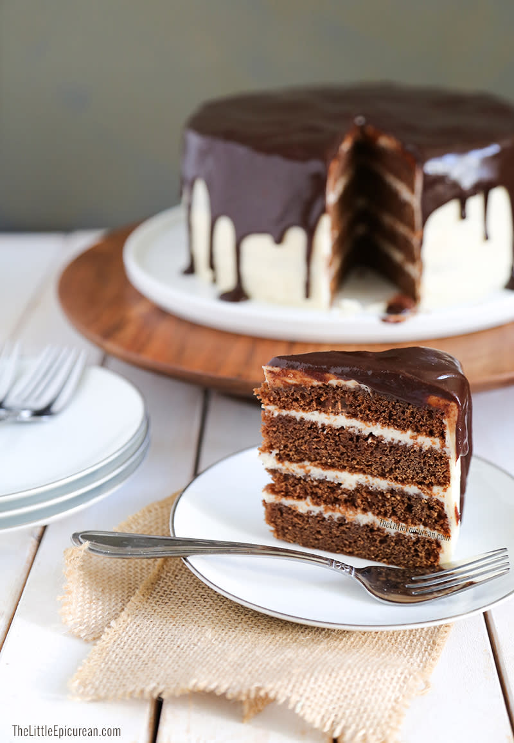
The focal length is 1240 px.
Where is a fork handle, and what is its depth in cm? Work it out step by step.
Position in the image: (187, 547)
Edge pixels: (71, 540), (353, 569)
Size in the image = sqrt((353 - 71)**2 + (569 - 540)**2) = 283 px
Physical size ~ 11.9 cm
Depth = focal length * physical size / size in the image = 1240 * 11.9 / 283 = 52.1 cm
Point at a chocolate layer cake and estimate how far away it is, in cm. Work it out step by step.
Position in the image: (367, 453)
Edge pixels: (295, 356), (447, 559)
Size in the image = sqrt((447 - 295)**2 + (559 - 356)**2) = 254 px
Physical size ~ 11.2 cm
Depth = focal length * physical size / size in the image = 1240 * 11.2 / 254 = 54.7 cm
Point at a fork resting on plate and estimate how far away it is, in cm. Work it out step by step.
Position in the image: (366, 576)
Edge pixels: (71, 537), (503, 573)
Size in the image = sqrt((503 - 71)**2 + (573 - 537)**2) = 433 px
Physical size ~ 18.2 cm
Depth = focal length * physical size / size in the image = 1240 * 18.2 / 433 = 52.1 cm
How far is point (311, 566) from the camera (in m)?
0.534
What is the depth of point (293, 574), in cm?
52.7
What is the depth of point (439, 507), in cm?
53.8
